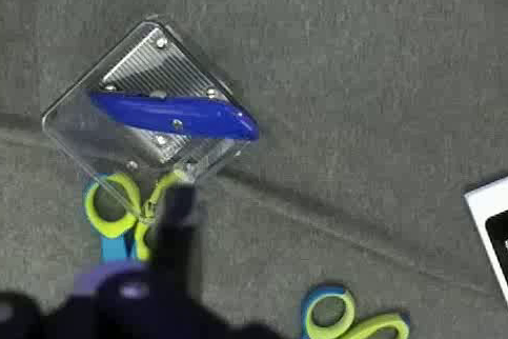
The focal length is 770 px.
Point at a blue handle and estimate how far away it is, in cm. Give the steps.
Pixel: (188, 116)
Edges: (94, 105), (255, 123)
Apparent span = sqrt((255 - 94)^2 + (123 - 105)^2) = 162 px
Actual span ≈ 11.2 cm
Distance from the camera = focal length * actual span / apparent span = 770 * 11.2 / 162 = 53.2 cm
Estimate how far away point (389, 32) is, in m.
0.536
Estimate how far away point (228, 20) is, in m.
0.532
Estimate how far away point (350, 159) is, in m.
0.568
